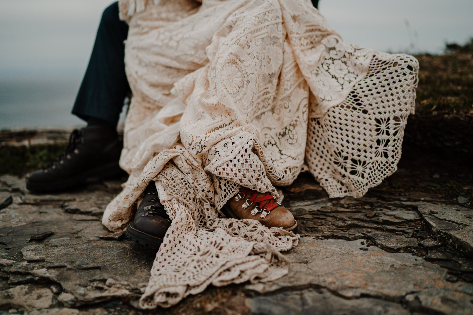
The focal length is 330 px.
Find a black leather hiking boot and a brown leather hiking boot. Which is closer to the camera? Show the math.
Black leather hiking boot: at (80, 160), depth ~ 105.0 cm
Brown leather hiking boot: at (259, 209), depth ~ 70.9 cm
Comparison: 70.9 < 105.0
Closer to the camera: brown leather hiking boot
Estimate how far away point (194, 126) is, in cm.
73.6
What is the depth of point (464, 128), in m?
0.921
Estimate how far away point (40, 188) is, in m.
1.039
